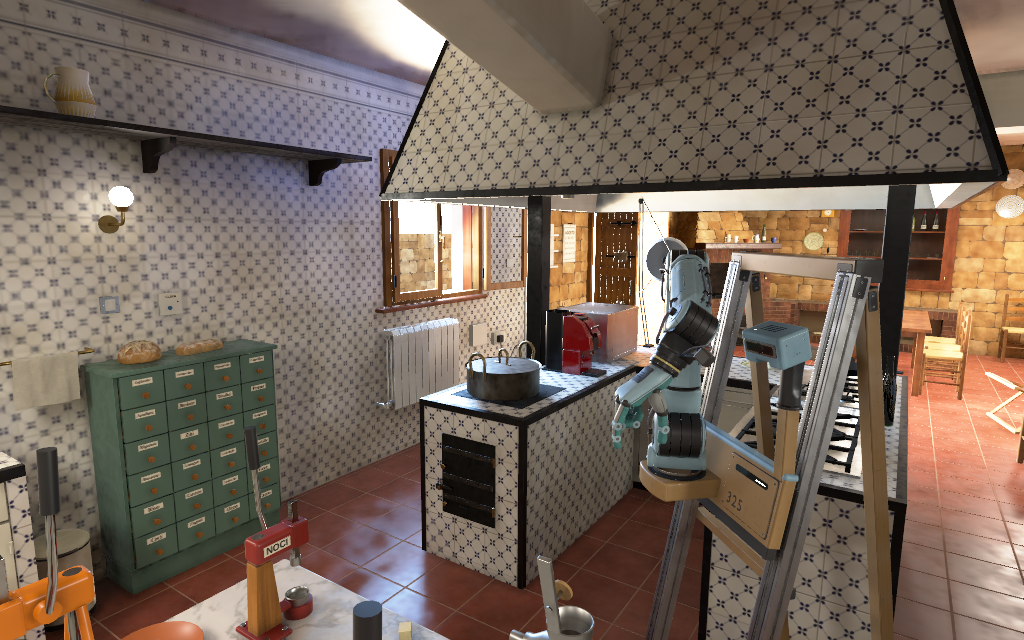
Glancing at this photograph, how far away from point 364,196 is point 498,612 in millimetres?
2890

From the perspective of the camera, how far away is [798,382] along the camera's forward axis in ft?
4.143

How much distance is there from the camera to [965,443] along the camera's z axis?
509.2 cm

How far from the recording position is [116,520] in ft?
9.523

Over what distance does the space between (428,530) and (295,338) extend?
1541mm

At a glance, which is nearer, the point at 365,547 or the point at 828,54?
the point at 828,54

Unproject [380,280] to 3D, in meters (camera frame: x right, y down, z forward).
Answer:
(-0.993, -0.298, 4.490)

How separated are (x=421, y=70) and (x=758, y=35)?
107.27 inches

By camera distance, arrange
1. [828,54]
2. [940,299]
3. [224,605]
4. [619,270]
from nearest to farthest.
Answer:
[224,605]
[828,54]
[619,270]
[940,299]

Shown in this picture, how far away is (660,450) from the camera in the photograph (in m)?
1.514

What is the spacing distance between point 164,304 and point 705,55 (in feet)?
9.488

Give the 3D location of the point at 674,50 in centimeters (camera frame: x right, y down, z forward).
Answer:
(63.1, -104.6, 230.6)

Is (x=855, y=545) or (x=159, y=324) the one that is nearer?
(x=855, y=545)

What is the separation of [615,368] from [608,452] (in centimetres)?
55.5

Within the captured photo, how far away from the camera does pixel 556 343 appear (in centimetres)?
381.9

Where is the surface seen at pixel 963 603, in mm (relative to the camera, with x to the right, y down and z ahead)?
(2200, 1382, 2896)

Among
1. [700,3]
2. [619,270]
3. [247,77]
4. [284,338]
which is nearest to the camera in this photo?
[700,3]

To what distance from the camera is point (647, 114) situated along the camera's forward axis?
2.317 m

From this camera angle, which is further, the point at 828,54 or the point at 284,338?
the point at 284,338

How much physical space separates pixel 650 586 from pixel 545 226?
2189mm

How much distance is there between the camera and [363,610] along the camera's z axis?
524mm

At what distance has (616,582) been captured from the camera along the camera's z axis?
3050 millimetres

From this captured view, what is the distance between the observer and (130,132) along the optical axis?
9.056 ft
